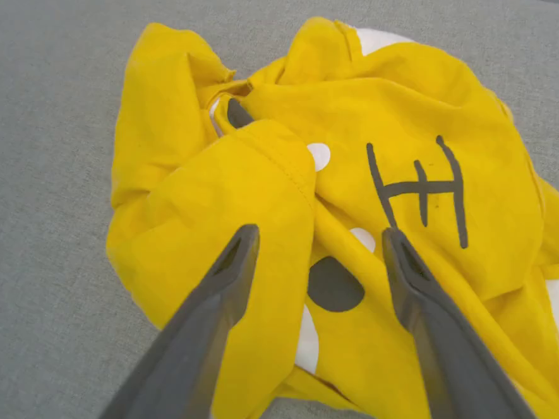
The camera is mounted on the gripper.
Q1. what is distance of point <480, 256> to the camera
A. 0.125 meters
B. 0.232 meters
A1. A.

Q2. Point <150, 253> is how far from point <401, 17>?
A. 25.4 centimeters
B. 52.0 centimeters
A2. A.

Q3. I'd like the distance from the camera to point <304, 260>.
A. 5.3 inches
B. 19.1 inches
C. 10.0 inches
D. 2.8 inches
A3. A.

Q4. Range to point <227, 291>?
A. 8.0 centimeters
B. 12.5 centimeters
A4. A.

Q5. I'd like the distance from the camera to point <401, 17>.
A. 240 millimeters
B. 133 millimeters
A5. A.

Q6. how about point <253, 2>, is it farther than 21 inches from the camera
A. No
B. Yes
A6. A.

